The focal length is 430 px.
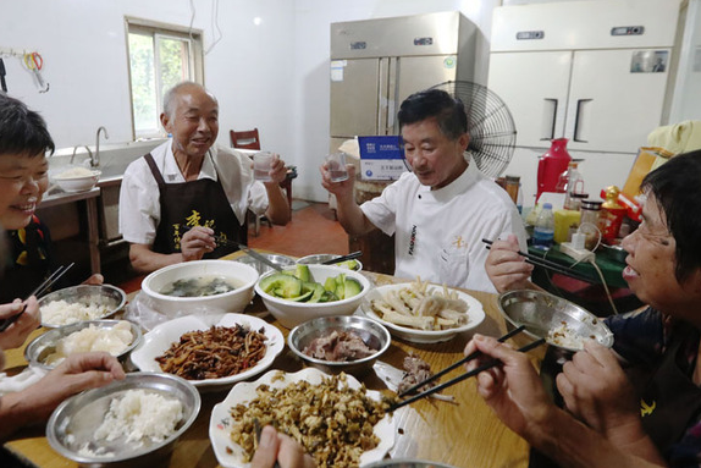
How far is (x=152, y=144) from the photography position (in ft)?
16.6

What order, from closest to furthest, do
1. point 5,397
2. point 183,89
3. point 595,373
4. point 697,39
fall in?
point 5,397 → point 595,373 → point 183,89 → point 697,39

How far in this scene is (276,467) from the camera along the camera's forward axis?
79cm

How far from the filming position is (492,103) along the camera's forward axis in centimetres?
277

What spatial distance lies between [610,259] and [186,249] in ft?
7.37

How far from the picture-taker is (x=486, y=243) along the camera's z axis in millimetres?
1952

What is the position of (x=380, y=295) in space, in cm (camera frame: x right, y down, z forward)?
(11, 23, 166)

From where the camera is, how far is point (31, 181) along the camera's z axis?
158 centimetres

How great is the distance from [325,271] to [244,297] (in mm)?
363

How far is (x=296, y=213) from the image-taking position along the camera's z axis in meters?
7.34

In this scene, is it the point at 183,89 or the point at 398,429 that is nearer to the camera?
the point at 398,429

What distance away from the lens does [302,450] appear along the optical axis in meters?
0.87

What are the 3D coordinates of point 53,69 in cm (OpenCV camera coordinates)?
(-302, -167, 402)

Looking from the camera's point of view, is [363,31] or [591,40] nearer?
[591,40]

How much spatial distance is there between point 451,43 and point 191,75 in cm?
365

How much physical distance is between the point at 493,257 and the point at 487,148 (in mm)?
1354

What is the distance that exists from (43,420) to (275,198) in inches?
70.0

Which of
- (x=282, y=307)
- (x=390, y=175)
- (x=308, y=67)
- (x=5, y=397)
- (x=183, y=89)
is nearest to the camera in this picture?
(x=5, y=397)

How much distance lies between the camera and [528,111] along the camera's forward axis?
5695mm

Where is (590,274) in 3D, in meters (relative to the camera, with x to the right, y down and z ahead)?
(1.25, 0.20, 2.41)

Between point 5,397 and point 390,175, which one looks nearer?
point 5,397

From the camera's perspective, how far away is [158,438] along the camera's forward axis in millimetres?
927

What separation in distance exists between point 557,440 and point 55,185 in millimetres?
3949
